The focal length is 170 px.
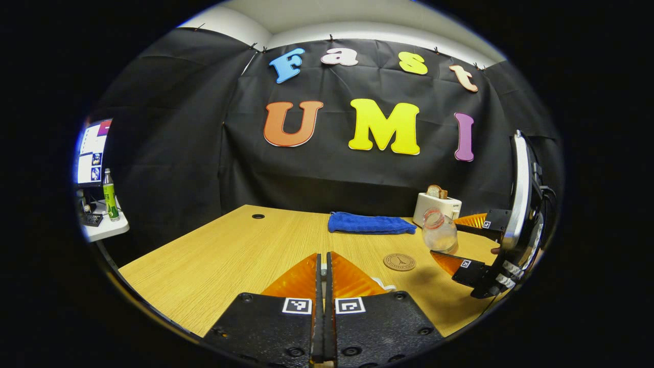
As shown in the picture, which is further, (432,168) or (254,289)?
(432,168)

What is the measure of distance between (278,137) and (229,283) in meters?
0.721

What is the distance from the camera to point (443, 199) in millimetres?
523

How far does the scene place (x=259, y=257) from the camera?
32.9 centimetres

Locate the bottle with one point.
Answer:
(440,232)

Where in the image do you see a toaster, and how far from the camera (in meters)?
(437,206), 0.497 meters

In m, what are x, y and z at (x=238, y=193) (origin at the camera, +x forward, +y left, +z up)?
(0.803, 0.471, -0.036)

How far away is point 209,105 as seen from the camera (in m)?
0.595

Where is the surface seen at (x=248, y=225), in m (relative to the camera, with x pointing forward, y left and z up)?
(0.508, 0.263, -0.147)

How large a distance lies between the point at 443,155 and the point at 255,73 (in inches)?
47.62

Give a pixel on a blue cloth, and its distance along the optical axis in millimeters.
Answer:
[371, 223], 586 millimeters

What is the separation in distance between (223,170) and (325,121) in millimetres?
613

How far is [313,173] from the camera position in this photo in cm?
73.0

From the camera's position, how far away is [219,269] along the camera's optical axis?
24.2cm

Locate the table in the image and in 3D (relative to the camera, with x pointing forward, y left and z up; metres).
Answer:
[224,255], at (0.297, 0.233, -0.180)

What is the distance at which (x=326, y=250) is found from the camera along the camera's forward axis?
1.332ft

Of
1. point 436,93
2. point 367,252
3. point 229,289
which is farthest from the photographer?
point 436,93

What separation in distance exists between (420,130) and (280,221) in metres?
0.770

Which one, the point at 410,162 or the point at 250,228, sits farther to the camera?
the point at 410,162

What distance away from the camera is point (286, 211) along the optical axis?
0.737m

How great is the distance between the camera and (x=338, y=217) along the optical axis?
2.096 ft

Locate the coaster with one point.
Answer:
[399,261]
